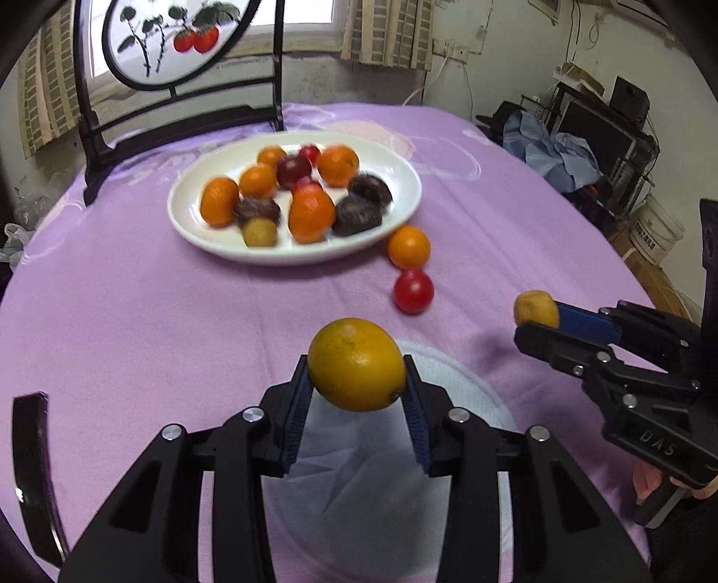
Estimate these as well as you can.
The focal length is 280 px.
[request] For an observer way out past the glossy red tomato near <412, 288> and the larger smooth yellow-orange fruit near <355, 361>, facing the camera, which would be the foreground object, the glossy red tomato near <412, 288> or the larger smooth yellow-orange fruit near <355, 361>?
1. the glossy red tomato
2. the larger smooth yellow-orange fruit
[reply] 1
[request] Suppose two grippers wait at opposite side edges of the image. Which one, left or right, has the longer reach to the purple cloth near <138, 331>?
1. right
2. left
[reply] 1
[request] To centre the purple cloth near <138, 331>, which direction would be productive to pan, right or left?
1. left
2. right
[reply] 1
[request] Would the larger smooth yellow-orange fruit near <355, 361> need a longer hook than the glossy red tomato near <412, 288> to pull it in to the camera?
1. no
2. yes
[reply] 1
